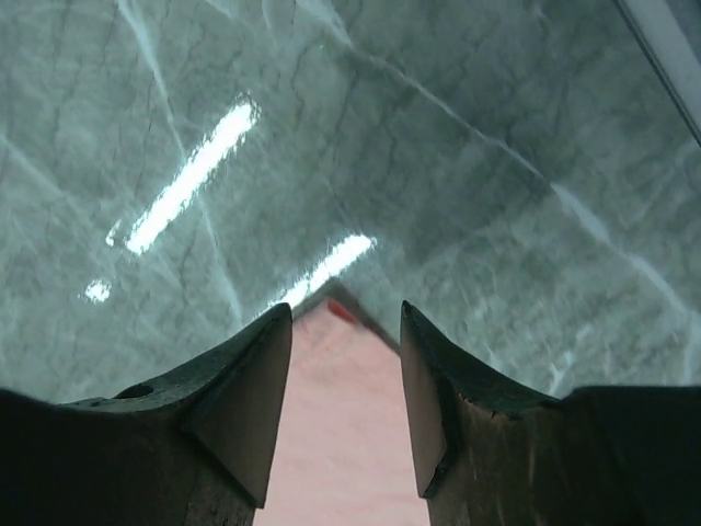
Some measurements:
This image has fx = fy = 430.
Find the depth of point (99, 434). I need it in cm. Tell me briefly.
Point (99, 434) sits about 4.5 centimetres away.
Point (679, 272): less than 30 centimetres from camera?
yes
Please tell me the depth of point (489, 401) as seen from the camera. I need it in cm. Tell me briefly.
It's 6.9 centimetres away.
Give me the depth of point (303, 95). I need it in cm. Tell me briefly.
13.2 centimetres.
